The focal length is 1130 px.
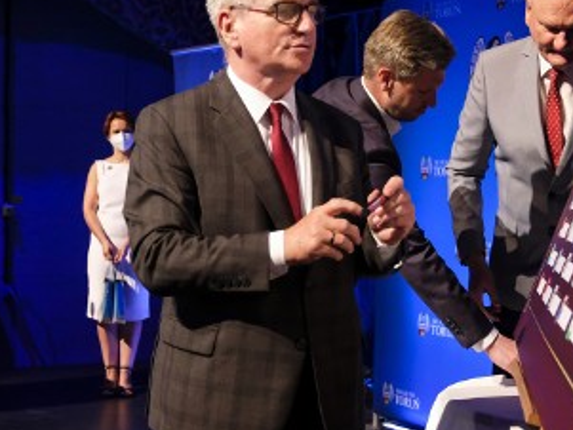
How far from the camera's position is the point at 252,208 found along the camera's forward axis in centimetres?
178

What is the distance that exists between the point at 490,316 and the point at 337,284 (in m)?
0.76

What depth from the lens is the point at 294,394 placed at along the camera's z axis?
5.75ft

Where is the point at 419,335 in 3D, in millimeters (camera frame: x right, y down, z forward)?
(584, 528, 4969)

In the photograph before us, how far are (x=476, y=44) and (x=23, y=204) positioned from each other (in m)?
3.89

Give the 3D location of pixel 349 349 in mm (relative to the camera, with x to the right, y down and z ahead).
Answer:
(102, 217, 1842)

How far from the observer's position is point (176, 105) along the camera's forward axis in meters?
1.82

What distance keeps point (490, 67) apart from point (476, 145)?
0.20 meters

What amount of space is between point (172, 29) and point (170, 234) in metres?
6.23

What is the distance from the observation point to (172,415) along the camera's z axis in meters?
1.78

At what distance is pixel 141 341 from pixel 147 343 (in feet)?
0.25

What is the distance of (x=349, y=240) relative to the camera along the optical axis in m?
1.52

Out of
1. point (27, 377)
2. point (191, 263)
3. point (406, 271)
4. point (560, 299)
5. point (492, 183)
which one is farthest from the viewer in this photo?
point (27, 377)

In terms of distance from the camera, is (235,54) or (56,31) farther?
(56,31)

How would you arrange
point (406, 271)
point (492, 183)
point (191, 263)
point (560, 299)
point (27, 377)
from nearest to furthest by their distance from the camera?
point (560, 299) → point (191, 263) → point (406, 271) → point (492, 183) → point (27, 377)

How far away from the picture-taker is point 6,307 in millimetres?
7485

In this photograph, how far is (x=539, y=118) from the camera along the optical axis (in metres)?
2.57

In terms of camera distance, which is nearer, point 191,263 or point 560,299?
point 560,299

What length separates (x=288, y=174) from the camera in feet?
6.00

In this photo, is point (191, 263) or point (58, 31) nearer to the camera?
point (191, 263)

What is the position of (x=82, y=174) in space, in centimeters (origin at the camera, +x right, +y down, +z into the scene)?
(-138, -28, 771)

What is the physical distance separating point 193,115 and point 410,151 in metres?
3.36

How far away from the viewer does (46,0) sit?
7.59 m
